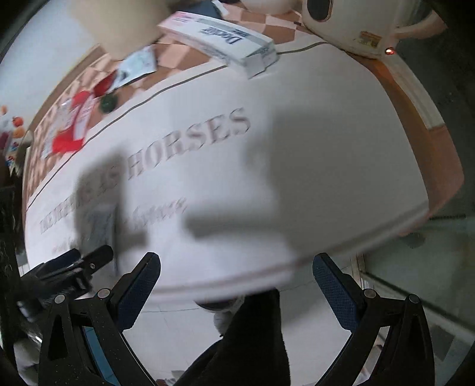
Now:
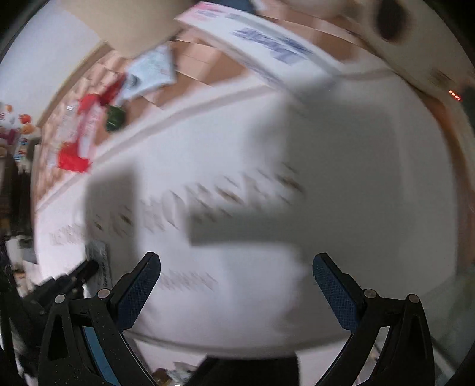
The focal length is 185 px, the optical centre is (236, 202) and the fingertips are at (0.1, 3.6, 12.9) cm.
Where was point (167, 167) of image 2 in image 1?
[150, 128]
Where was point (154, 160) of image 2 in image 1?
[140, 126]
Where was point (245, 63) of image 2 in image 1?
[207, 51]
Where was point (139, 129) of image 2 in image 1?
[128, 108]
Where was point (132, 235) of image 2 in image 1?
[119, 187]
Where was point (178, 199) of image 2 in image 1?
[158, 146]
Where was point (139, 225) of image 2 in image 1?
[125, 178]
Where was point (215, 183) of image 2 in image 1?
[186, 131]
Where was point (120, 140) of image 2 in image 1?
[112, 119]
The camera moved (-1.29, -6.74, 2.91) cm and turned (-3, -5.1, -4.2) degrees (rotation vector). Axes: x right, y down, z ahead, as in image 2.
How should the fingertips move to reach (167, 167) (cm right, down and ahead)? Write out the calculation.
Same point in image 1: (150, 128)
Lens distortion: too large to triangulate
Estimated depth ~ 15.3 cm
Right of the camera ~ -6.0 cm
Down from the camera ~ -3.1 cm
Offset = (right, down, depth) - fingertips = (-6.0, -3.1, 15.3) - (0.1, 3.6, 12.9) = (-6.1, -6.7, 2.4) cm
Between the fingers? no
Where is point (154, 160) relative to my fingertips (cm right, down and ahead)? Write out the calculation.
Same point in image 1: (140, 126)
Lens distortion: too large to triangulate
Estimated depth ~ 15.8 cm
Right of the camera ~ -7.7 cm
Down from the camera ~ -3.9 cm
Offset = (right, down, depth) - fingertips = (-7.7, -3.9, 15.8) - (0.1, 3.6, 12.9) = (-7.8, -7.5, 2.9) cm
Between the fingers? no
